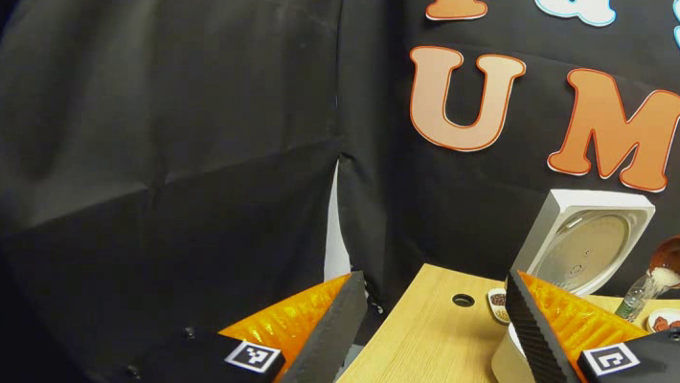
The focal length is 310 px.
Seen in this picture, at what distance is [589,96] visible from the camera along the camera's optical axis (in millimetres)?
512

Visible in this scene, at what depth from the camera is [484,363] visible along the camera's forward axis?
45.9 centimetres

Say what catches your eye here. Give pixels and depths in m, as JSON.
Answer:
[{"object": "single white rice cooker", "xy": [517, 378], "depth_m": 0.321}]

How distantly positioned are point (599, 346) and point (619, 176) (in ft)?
2.505

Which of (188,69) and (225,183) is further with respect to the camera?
(225,183)

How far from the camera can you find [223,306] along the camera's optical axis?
66.4 centimetres

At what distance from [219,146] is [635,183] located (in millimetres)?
967

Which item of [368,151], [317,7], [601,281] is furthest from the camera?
[368,151]

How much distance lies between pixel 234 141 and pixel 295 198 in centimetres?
29.3

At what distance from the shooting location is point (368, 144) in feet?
3.076

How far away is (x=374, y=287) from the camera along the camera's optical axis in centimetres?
115.0

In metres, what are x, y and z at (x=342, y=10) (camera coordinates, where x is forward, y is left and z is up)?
(0.801, 0.034, 0.626)

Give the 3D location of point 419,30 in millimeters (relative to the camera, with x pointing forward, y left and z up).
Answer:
(727, -196, 513)

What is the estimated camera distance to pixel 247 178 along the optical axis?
0.648 metres

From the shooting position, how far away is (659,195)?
1.519ft

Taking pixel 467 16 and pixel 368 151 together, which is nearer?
pixel 467 16

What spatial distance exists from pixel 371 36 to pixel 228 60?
48.3 centimetres

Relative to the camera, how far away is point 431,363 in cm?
47.1
